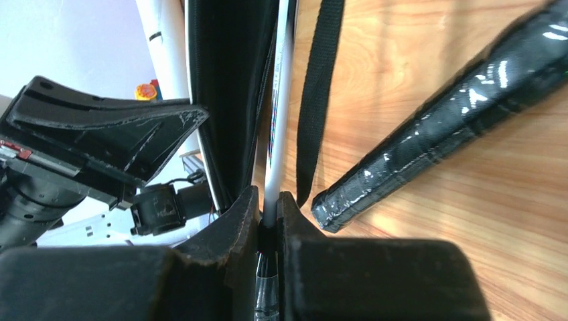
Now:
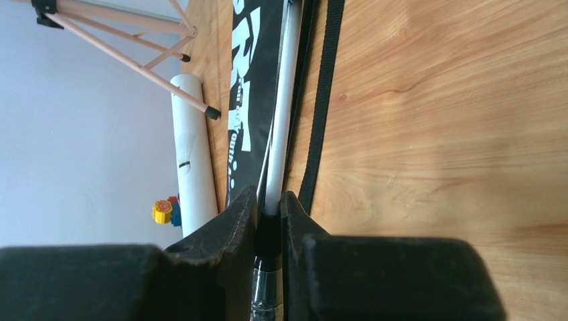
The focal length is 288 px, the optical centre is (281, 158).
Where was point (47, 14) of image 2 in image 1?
out of view
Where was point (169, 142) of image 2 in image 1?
[138, 12]
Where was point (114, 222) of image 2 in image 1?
hidden
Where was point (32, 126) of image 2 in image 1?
out of view
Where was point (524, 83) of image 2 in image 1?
out of view
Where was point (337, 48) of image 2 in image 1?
out of view
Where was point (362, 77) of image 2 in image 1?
out of view
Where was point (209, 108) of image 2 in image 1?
out of view
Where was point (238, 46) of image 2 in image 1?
out of view
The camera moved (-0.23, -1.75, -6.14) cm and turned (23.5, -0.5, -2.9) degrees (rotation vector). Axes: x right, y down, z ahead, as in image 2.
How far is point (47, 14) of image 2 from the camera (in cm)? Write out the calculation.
Match in image 1: out of view, so can't triangulate
Depth by eye ~ 44.7 cm
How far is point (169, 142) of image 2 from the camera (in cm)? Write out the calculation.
Match in image 1: (138, 12)
Lens distortion: small
Without the rotation = (138, 12) rotated by (-23.5, 0.5, 2.9) degrees = (161, 135)
Shift in x = 161 - 169 = -8 px, too small to triangulate
Depth by eye ~ 85.8 cm
